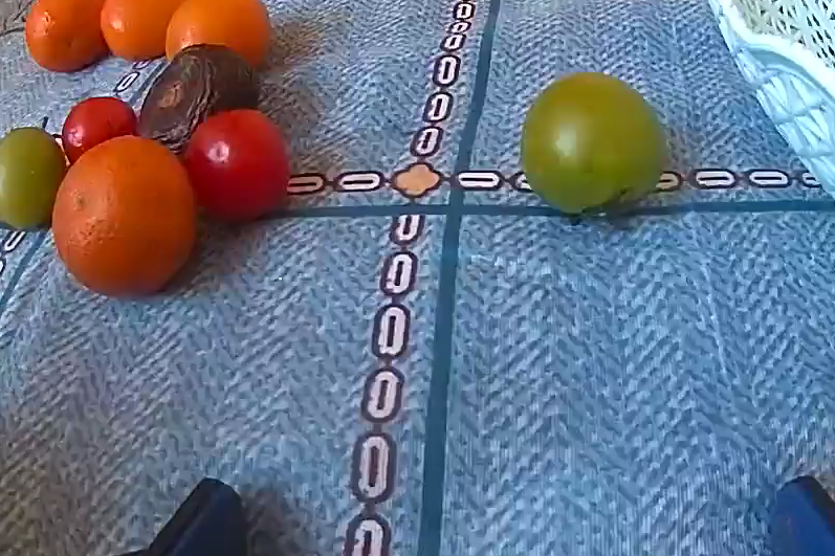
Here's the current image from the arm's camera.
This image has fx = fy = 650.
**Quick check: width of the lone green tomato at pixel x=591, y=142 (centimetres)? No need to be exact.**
3 cm

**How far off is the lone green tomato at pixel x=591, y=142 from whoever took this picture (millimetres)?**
137 mm

